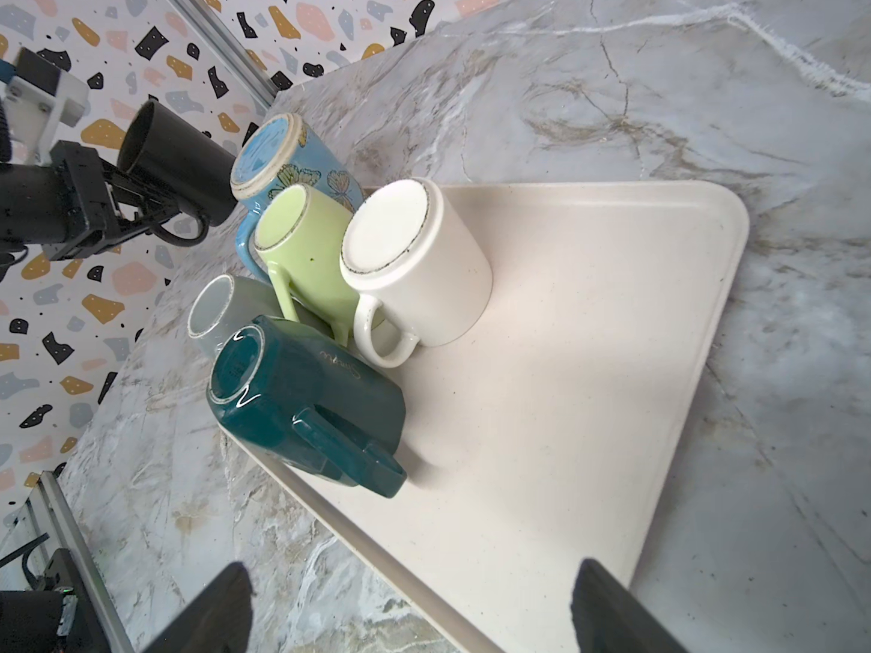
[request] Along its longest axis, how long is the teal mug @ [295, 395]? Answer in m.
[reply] About 0.125 m.
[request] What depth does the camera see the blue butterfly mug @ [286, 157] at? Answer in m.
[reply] About 0.316 m.
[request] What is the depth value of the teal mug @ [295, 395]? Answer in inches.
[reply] About 8.7 in.
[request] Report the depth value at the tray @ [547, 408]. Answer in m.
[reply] About 0.236 m.
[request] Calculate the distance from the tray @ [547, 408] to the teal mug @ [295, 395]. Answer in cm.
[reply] About 14.4 cm.
